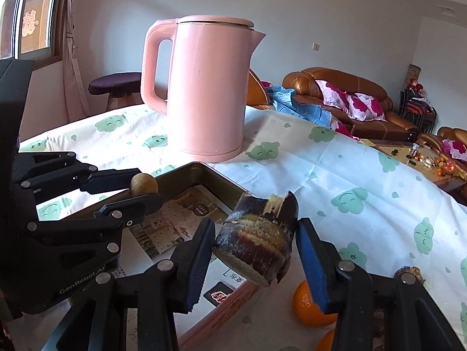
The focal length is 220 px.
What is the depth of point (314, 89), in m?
2.324
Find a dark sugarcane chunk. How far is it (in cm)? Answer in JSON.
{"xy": [257, 240], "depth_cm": 9.6}
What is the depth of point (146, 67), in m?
0.310
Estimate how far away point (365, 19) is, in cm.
246.3
